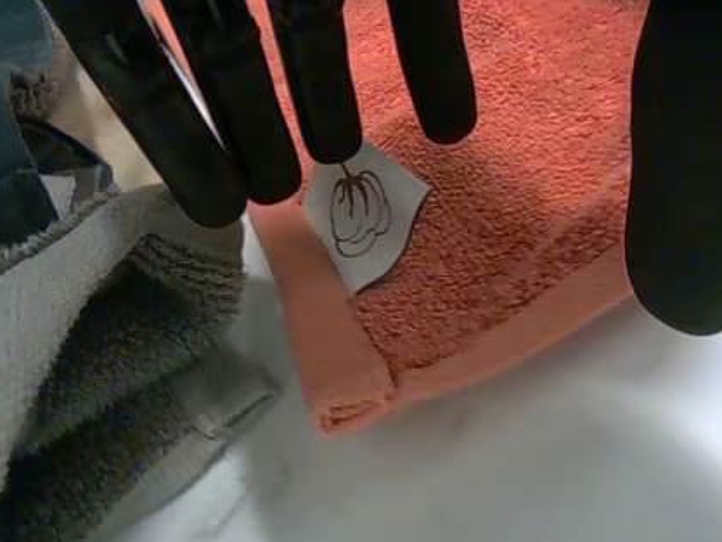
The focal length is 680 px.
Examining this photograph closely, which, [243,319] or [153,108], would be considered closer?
[153,108]

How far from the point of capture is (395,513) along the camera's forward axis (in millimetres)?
127

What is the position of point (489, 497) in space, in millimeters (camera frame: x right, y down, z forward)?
(23, 41, 121)

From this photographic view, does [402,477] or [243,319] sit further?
[243,319]

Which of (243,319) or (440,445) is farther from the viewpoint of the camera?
(243,319)

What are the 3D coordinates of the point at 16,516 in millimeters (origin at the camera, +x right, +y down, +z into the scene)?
(-71, 51, 145)

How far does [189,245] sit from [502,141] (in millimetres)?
79

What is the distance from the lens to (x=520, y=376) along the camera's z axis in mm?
133

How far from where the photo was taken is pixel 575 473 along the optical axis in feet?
0.387

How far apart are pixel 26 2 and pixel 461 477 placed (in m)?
0.229

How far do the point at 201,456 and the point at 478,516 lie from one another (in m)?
0.065

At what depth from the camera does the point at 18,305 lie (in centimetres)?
12.1

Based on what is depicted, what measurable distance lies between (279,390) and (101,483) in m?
0.042

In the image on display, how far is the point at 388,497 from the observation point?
129 millimetres

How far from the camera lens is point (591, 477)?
0.383ft

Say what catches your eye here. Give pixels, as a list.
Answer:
- small white label [364,215]
- grey towel [51,381]

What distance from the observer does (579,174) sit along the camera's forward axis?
0.505 ft

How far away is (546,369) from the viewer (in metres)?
0.131
